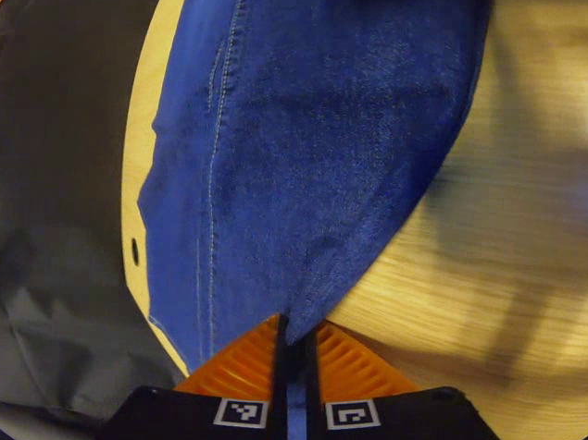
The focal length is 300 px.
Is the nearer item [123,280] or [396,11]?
[396,11]

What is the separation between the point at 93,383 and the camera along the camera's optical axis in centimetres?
57.8

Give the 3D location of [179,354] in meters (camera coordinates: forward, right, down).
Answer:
(0.365, -0.164, 0.224)

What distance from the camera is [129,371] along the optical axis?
675 millimetres

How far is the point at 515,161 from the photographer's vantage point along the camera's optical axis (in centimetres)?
7.5

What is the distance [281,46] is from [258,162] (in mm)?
82

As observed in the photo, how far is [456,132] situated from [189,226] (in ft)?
0.78

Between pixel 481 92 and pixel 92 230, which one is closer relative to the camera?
pixel 481 92

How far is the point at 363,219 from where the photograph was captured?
12.2cm

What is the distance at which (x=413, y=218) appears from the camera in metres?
0.11

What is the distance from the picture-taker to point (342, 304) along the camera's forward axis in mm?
138

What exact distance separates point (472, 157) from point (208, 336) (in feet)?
0.89

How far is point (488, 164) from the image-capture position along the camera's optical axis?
0.08m

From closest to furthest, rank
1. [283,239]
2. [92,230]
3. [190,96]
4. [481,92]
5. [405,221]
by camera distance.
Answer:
[481,92], [405,221], [283,239], [190,96], [92,230]

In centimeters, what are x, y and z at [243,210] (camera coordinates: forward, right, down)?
(18.9, -3.2, -0.7)

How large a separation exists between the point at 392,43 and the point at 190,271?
0.879 ft

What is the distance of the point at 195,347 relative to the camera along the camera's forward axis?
0.976ft

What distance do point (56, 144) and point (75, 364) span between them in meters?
0.66

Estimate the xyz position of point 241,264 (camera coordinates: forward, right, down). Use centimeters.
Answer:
(19.6, -3.5, 3.5)

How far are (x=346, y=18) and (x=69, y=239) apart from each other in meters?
0.75

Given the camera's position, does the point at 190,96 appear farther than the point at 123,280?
No

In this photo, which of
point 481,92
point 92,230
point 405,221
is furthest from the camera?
point 92,230

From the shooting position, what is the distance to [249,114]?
174 mm
